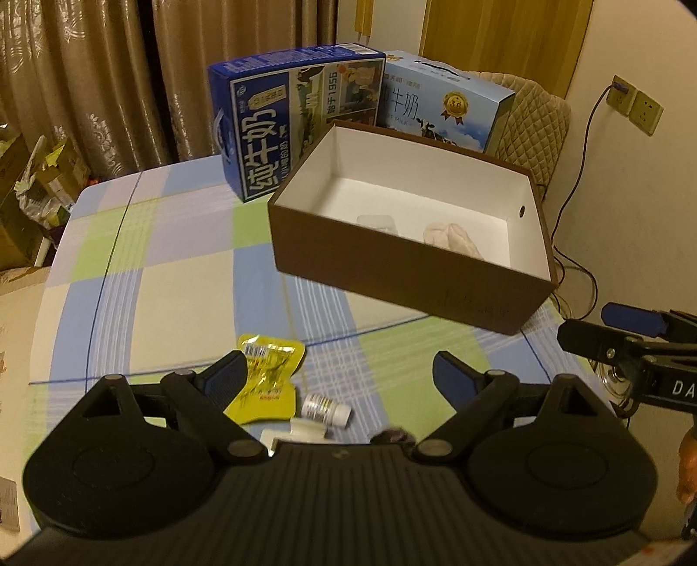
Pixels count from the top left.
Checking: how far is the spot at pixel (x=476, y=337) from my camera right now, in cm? around 39.2cm
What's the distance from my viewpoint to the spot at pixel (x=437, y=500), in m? around 0.045m
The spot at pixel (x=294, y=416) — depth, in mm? around 319mm
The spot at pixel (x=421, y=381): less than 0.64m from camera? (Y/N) Y
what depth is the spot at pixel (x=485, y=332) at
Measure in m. around 0.398m
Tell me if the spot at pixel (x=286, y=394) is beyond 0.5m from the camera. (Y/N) N
